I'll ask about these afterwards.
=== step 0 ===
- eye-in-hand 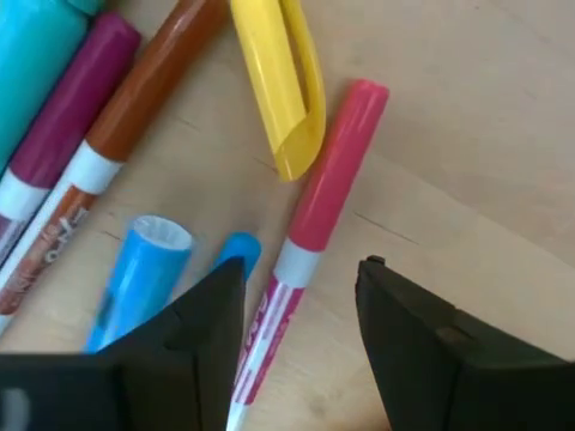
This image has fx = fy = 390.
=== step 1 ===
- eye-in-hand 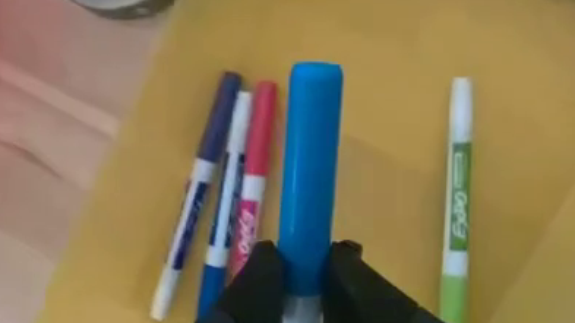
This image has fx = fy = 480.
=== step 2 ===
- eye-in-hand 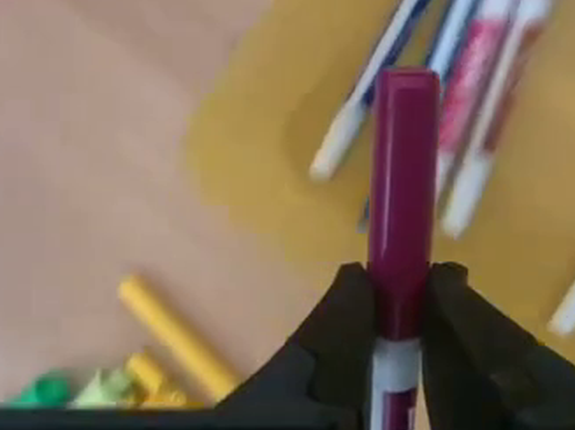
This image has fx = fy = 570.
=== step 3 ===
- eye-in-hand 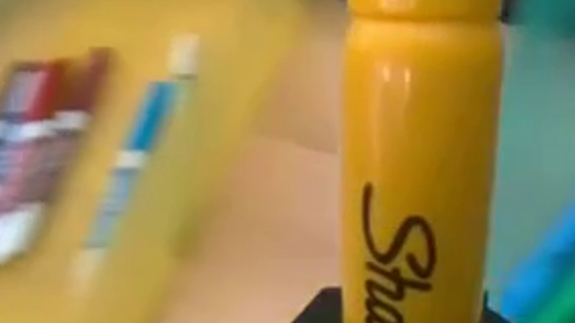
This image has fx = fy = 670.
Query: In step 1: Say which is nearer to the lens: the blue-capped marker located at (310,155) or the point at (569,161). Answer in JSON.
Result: {"answer": "blue-capped marker located at (310,155)"}
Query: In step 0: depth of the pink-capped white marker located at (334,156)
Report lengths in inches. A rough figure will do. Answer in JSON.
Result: {"answer_in": 4}
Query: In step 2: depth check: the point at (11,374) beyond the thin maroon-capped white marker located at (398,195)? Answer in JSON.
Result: {"answer": true}
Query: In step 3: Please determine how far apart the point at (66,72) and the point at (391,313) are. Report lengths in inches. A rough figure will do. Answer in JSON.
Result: {"answer_in": 16}
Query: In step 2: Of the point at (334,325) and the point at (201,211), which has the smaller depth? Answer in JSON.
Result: {"answer": "point at (334,325)"}
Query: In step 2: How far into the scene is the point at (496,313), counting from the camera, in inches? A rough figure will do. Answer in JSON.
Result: {"answer_in": 3}
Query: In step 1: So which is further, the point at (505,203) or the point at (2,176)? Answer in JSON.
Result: {"answer": "point at (2,176)"}
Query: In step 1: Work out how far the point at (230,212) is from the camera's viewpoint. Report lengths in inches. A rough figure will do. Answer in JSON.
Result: {"answer_in": 9}
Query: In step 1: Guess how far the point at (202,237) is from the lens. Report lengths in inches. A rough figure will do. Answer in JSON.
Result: {"answer_in": 10}
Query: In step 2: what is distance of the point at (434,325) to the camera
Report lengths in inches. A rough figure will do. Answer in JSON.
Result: {"answer_in": 3}
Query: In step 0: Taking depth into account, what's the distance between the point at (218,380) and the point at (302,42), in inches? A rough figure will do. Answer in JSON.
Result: {"answer_in": 3}
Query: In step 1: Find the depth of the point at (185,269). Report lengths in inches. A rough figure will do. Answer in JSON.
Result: {"answer_in": 10}
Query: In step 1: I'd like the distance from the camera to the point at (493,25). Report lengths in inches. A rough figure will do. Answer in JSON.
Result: {"answer_in": 10}
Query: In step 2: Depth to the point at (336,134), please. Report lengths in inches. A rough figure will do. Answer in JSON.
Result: {"answer_in": 8}
